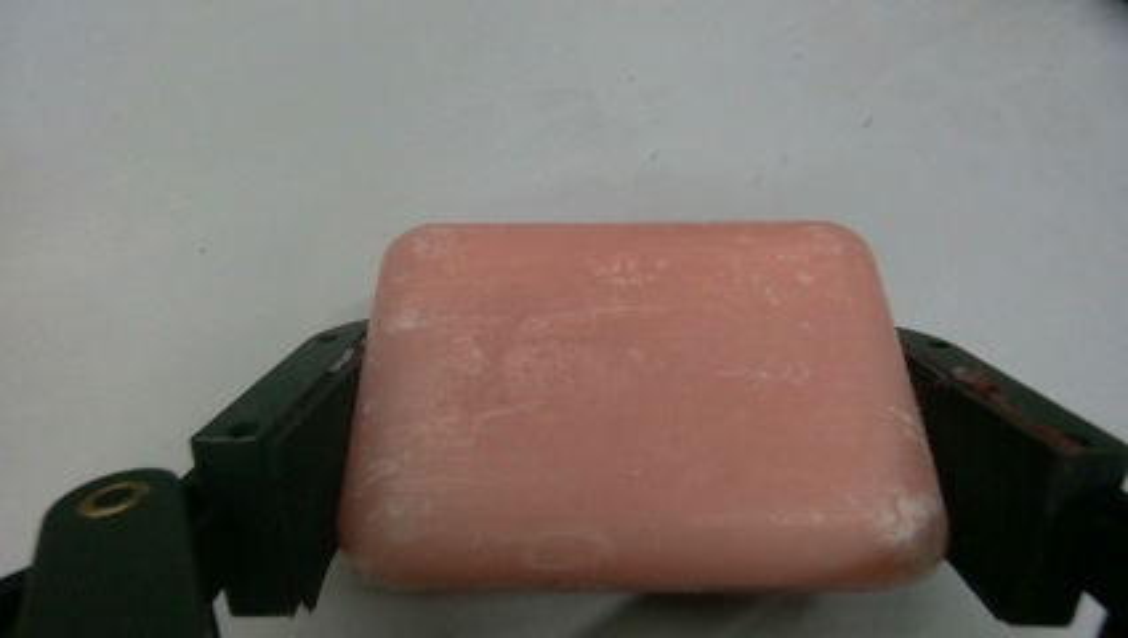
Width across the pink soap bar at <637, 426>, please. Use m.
0.047 m.
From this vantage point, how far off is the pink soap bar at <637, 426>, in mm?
69 mm.
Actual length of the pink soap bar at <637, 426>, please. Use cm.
7.0 cm.
